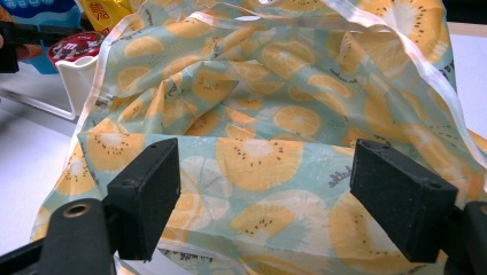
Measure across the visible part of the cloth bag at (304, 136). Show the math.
Actual size ≈ 22.3 cm
Edges: (77, 136), (470, 136)
Apparent size = 470 − 77 = 393 px
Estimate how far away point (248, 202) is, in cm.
13.2
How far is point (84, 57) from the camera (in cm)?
23.1
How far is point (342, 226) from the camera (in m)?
0.106
